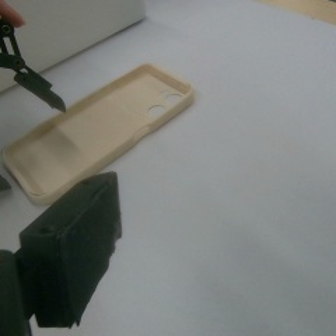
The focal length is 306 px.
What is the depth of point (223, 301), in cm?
17.8
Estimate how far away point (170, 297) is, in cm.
18.2
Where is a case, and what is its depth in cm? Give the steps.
Pixel: (100, 126)
Endpoints: (16, 182), (177, 76)
Size in the image = sqrt((177 - 16)**2 + (182 - 76)**2) = 193 px
Actual size ~ 17.2 cm
Distance = focal length * actual size / size in the image = 306 * 17.2 / 193 = 27.3 cm
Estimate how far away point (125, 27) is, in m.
0.386
